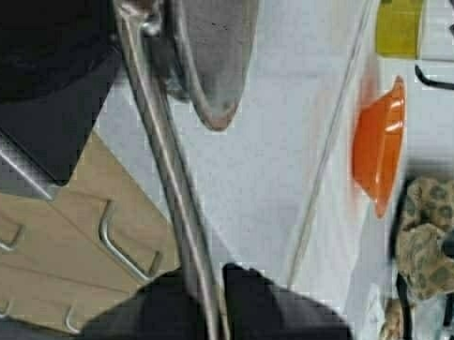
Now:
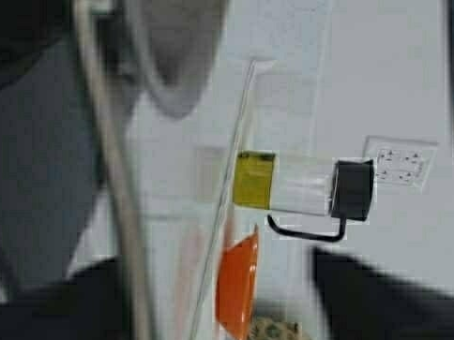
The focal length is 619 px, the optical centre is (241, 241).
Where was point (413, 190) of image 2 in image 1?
out of view
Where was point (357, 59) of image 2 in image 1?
out of view
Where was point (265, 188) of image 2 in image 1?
[414, 36]
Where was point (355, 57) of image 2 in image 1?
out of view
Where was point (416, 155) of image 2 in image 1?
out of view
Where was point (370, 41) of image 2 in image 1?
out of view
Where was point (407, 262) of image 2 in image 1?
out of view
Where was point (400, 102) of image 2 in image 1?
out of view
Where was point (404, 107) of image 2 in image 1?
out of view
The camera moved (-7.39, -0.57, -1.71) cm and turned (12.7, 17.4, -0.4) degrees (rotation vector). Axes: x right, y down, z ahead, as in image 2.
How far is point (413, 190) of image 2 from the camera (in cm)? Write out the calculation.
Match in image 1: out of view, so can't triangulate
Depth by eye ≈ 129.5 cm
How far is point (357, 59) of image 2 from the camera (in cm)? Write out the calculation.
Match in image 1: out of view, so can't triangulate
Depth by eye ≈ 110.4 cm
